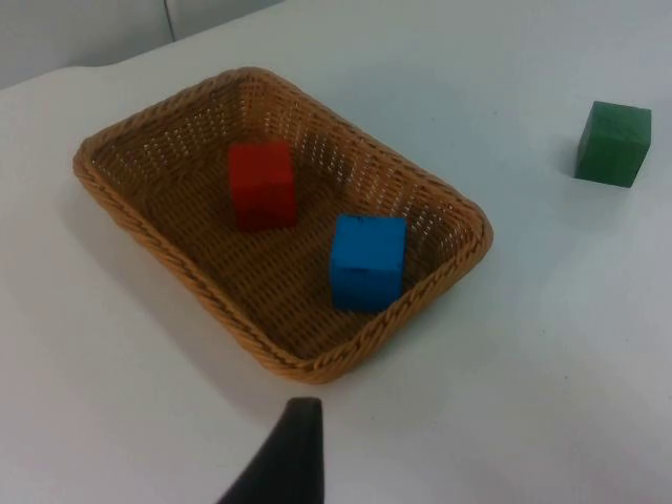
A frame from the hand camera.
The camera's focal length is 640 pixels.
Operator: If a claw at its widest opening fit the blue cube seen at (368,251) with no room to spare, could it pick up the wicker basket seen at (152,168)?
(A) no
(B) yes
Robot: A
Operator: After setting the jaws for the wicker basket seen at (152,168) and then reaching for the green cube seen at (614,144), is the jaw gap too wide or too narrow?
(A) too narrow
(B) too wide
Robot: B
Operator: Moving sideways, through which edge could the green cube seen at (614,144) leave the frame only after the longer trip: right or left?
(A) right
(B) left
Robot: B
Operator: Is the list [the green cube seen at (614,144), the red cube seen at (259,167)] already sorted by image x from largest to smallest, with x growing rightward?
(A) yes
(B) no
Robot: A
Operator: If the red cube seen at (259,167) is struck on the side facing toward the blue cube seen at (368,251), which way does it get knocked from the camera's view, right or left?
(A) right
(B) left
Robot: B
